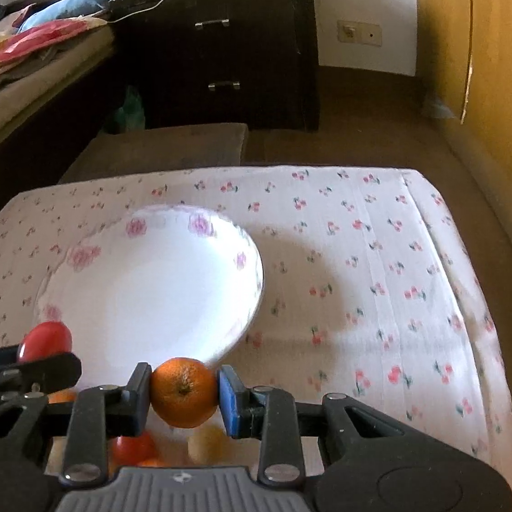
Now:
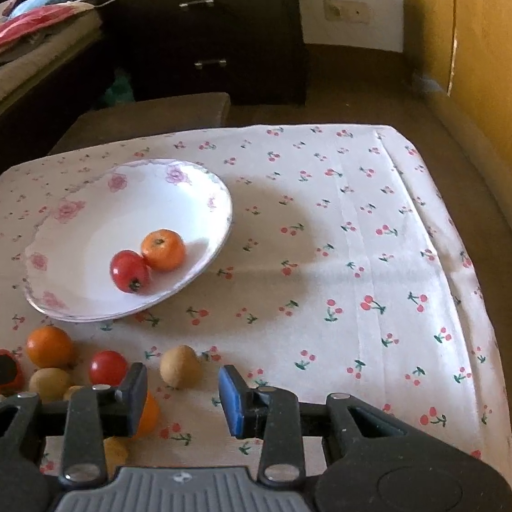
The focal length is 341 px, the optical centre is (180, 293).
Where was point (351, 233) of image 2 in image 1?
[380, 297]
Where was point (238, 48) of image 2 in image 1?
[252, 71]
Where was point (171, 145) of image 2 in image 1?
[191, 185]
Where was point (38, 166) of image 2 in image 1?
[48, 196]
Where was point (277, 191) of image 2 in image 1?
[304, 244]
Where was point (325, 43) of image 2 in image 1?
[338, 66]
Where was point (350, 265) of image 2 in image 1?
[379, 333]
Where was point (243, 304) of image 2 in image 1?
[271, 374]
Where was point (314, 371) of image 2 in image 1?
hidden
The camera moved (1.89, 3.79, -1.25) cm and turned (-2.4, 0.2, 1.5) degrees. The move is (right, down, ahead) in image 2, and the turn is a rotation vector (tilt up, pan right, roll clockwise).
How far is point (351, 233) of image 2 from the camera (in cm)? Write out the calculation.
Match in image 1: (380, 297)
Lens distortion: too large to triangulate
Depth: about 25.1 cm
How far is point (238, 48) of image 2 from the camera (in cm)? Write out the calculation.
Match in image 1: (252, 71)
Lens distortion: too large to triangulate
Depth: about 78.8 cm
